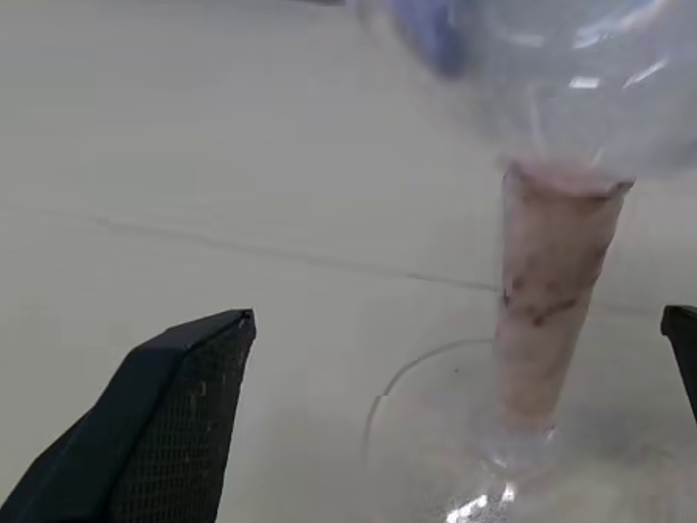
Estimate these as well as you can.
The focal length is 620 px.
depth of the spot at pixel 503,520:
132 millimetres
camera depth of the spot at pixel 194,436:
76 millimetres
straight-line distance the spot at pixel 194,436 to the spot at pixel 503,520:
86 millimetres
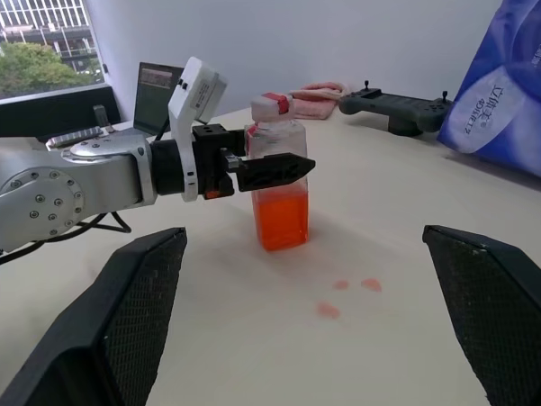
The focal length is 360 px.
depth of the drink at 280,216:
376 millimetres
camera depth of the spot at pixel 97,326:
59 millimetres
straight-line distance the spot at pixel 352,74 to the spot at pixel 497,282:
855 millimetres
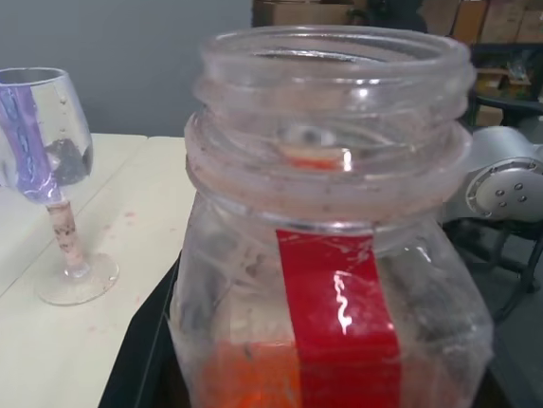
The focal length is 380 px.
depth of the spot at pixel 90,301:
314 millimetres
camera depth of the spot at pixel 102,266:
349 millimetres
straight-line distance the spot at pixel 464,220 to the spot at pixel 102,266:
316 millimetres
